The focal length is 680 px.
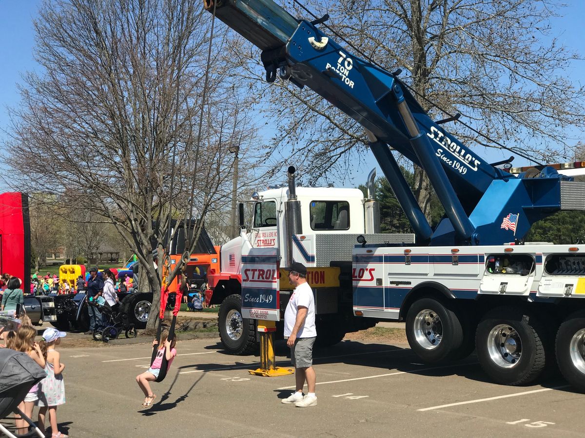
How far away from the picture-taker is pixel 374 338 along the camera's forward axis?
16.4 metres

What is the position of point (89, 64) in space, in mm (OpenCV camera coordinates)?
(-4967, -3774, 16734)

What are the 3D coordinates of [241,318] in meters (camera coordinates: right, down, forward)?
(-1.04, 2.01, 13.85)

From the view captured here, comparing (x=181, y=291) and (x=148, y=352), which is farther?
(x=148, y=352)

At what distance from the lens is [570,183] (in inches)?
444

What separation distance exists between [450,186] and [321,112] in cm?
760

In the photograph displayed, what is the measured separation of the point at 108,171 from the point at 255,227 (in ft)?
17.1

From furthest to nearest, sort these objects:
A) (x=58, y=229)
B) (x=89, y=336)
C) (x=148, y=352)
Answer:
1. (x=58, y=229)
2. (x=89, y=336)
3. (x=148, y=352)

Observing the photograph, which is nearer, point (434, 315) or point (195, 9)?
point (434, 315)

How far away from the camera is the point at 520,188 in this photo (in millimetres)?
11539

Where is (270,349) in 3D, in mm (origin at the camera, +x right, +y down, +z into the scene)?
(-359, 2118, 11070)

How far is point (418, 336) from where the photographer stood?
1075 centimetres

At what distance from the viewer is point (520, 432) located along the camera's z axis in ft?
23.0

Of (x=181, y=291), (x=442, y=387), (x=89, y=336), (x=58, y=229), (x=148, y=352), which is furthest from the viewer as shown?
(x=58, y=229)

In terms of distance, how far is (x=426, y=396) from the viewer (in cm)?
912

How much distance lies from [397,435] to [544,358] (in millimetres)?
3346

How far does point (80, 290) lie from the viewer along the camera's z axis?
27156 mm

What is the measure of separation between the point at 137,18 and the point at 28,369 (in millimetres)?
12193

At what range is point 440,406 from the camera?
844 cm

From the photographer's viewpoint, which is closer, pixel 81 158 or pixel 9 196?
pixel 81 158

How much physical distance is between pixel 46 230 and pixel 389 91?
60.0 metres

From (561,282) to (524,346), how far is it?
1106mm

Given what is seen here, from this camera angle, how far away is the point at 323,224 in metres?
13.8
